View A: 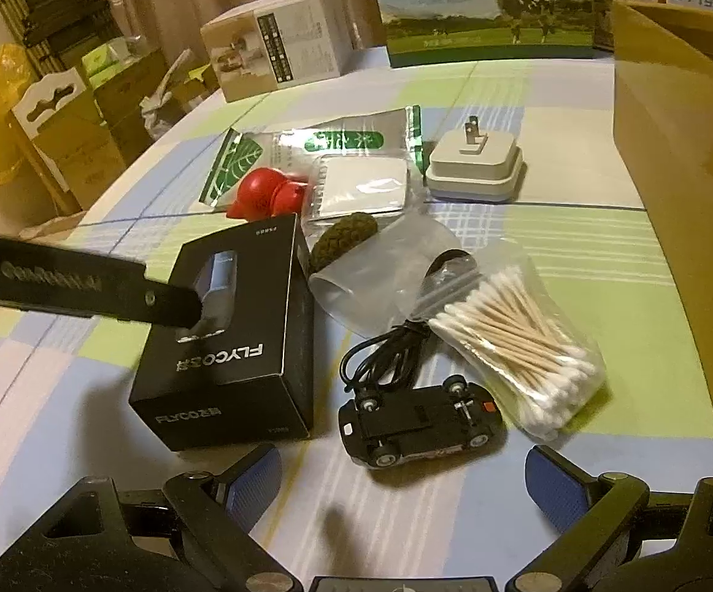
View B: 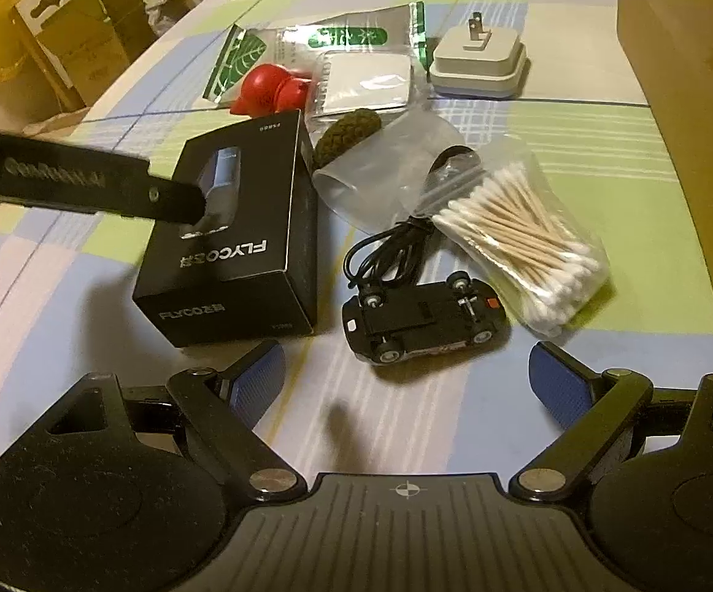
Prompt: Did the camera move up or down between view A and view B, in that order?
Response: Down

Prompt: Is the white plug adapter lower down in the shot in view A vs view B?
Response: Yes

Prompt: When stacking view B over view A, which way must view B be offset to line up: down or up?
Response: Down

